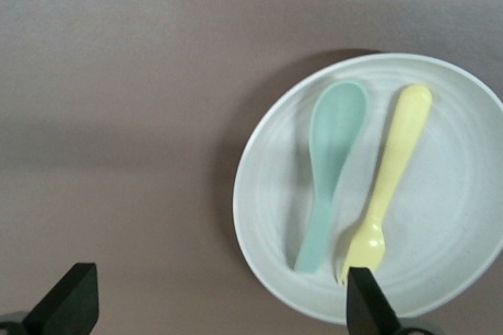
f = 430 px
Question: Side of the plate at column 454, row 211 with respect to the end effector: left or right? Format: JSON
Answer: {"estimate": "right"}

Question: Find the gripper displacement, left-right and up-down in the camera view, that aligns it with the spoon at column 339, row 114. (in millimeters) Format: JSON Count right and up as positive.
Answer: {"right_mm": 69, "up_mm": 62}

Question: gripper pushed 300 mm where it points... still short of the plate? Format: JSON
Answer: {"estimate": false}

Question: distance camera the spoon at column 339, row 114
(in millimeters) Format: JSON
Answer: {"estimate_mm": 277}

